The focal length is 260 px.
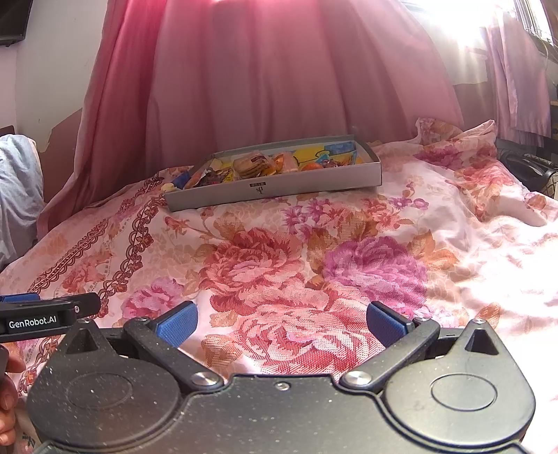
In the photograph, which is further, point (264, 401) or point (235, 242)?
point (235, 242)

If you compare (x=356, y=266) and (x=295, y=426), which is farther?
(x=356, y=266)

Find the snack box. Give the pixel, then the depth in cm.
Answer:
(279, 188), 37.9 cm

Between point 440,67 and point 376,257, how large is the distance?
468mm

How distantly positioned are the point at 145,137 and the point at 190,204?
1.559 ft

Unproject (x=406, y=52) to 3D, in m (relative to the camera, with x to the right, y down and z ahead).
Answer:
(0.276, -0.418, 0.417)

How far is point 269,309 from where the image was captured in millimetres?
272

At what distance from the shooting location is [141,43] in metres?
0.495

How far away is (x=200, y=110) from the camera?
0.657 metres

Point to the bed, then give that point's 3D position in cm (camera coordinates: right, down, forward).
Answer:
(314,251), at (4.2, 1.4, 34.3)

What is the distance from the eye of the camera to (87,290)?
308 millimetres

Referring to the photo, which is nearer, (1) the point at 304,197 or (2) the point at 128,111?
(1) the point at 304,197

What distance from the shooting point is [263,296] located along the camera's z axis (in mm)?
288

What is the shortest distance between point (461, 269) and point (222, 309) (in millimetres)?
275

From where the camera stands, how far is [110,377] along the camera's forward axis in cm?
4.8

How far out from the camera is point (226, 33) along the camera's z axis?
568mm

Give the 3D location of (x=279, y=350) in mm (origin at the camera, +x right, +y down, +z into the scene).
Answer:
(-3, 95, 212)

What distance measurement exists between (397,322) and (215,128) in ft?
2.504

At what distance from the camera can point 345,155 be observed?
526mm
